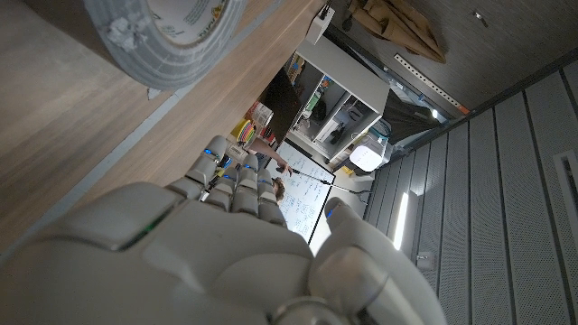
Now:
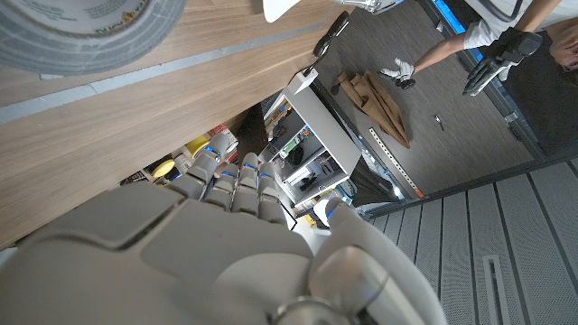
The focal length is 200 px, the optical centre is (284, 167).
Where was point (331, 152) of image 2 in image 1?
[357, 95]
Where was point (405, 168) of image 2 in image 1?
[444, 86]
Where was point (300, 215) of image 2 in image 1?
[336, 168]
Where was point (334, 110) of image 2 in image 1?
[350, 48]
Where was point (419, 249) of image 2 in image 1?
[472, 171]
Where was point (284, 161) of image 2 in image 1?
[309, 120]
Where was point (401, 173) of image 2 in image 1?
[439, 94]
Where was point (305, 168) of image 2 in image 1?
[332, 120]
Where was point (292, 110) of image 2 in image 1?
[306, 64]
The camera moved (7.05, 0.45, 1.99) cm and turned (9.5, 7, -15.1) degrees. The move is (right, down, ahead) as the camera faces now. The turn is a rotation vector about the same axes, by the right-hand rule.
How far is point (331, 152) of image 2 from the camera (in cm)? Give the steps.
Match in image 1: (357, 95)
Lens distortion: small
Without the rotation = (357, 95) rotated by (-9.5, -7, 15.1) degrees = (339, 149)
Shift in x = 339 - 331 = 8 px, too small to triangulate
Depth by eye ≈ 176.6 cm
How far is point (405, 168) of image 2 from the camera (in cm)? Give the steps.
Match in image 1: (444, 86)
Lens distortion: small
Without the rotation = (444, 86) rotated by (-9.5, -7, 15.1) degrees = (412, 163)
Shift in x = 412 - 405 = 7 px, too small to triangulate
Depth by eye ≈ 191.0 cm
